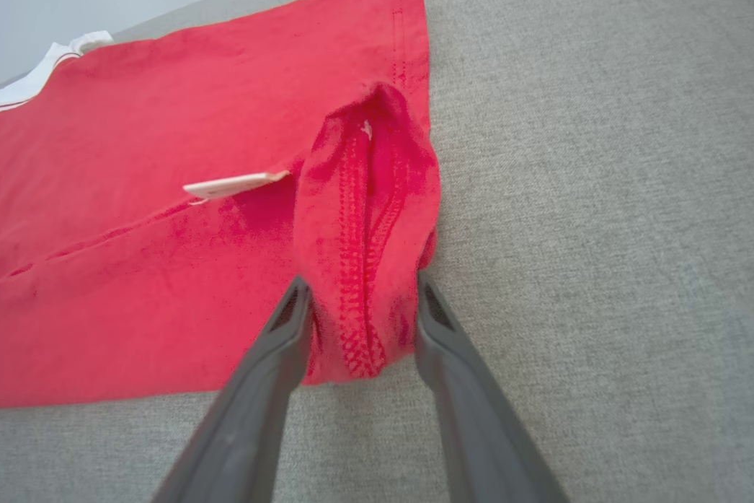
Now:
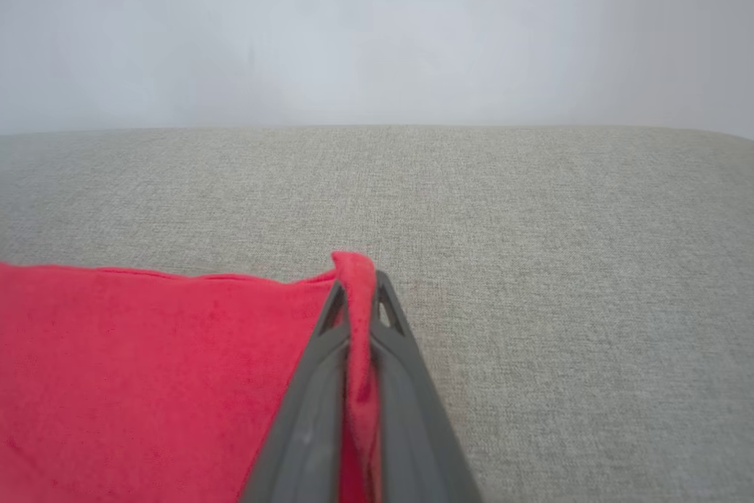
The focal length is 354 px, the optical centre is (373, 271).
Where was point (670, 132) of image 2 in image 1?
out of view
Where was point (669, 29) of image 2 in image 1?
out of view
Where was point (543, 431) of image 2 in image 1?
[470, 7]
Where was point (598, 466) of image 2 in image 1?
[504, 9]
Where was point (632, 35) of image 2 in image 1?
out of view
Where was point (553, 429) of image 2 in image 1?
[476, 4]
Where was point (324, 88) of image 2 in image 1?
out of view
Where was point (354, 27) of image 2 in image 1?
out of view
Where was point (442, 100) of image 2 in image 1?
out of view
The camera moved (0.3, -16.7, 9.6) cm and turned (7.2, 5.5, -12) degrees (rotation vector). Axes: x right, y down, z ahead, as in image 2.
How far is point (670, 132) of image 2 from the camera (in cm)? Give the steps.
In image 1: out of view, so can't triangulate
Depth by eye ≈ 27.9 cm
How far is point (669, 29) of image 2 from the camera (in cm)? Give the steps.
In image 1: out of view, so can't triangulate
Depth by eye ≈ 34.4 cm
